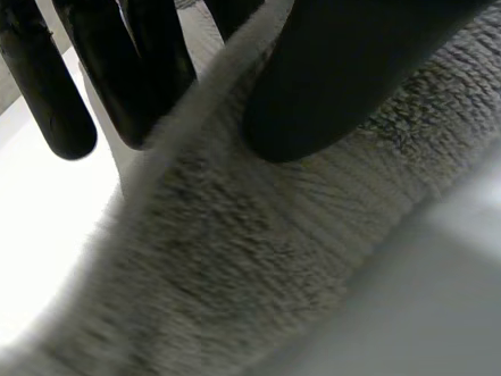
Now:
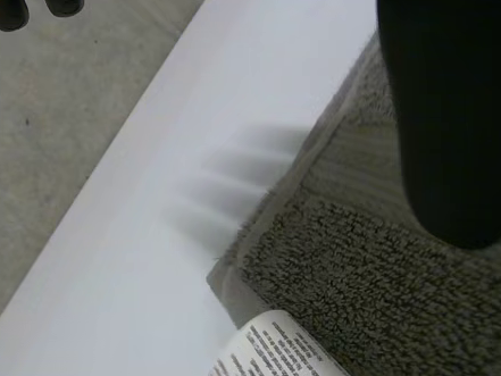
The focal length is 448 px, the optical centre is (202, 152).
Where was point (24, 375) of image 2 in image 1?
out of view
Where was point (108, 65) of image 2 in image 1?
[49, 8]
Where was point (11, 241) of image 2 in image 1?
out of view
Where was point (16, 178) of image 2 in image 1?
out of view
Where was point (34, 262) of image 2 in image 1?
out of view
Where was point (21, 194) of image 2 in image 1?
out of view
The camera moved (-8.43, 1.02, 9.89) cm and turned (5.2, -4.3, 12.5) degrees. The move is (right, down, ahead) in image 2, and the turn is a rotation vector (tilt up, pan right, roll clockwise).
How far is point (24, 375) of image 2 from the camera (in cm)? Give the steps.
Match in image 1: out of view, so can't triangulate
Depth by eye ≈ 38.3 cm
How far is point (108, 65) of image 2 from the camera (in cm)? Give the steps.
Match in image 1: (49, 8)
Lens distortion: small
Without the rotation = (49, 8) rotated by (-5.2, 4.3, -12.5) degrees = (66, 85)
Disparity in x = 66 - 108 = -42 px
Pixels from centre = 66 - 202 = -136 px
Depth = (focal length * move right - pixels from centre * move ahead) / disparity = (448 * (-8.43) - (-136) * 9.89) / (-42) = (-3776.64 - (-1345.04)) / (-42) = -2431.6 / (-42) = 57.9 cm
